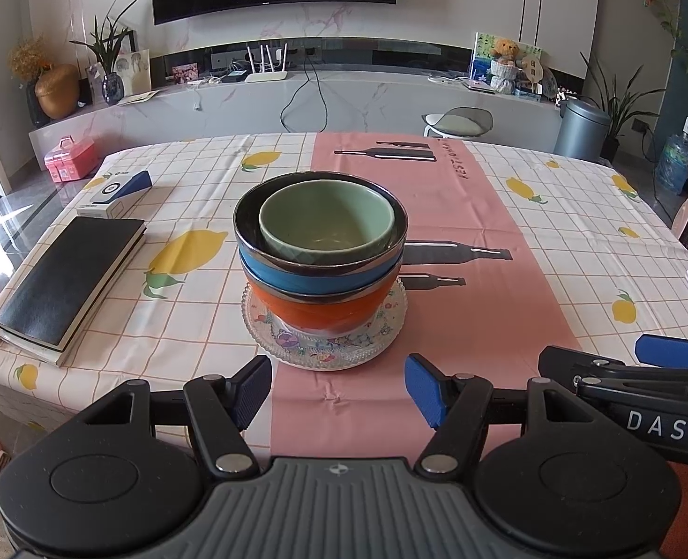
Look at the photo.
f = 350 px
What distance separates the orange bowl at column 327, row 315 from the green bowl at column 327, row 221?
83 mm.
Okay, the orange bowl at column 327, row 315 versus the black book at column 69, row 279: which one's closer to the camera?
The orange bowl.
Estimate the distance between the camera and the green bowl at column 327, row 221.
280 mm.
Please give distance of the blue bowl at column 308, row 277 from the black book at column 69, row 279.
306 mm.
Point column 330, row 223 to the small white-and-blue box at column 116, row 193, how far?
370 mm.
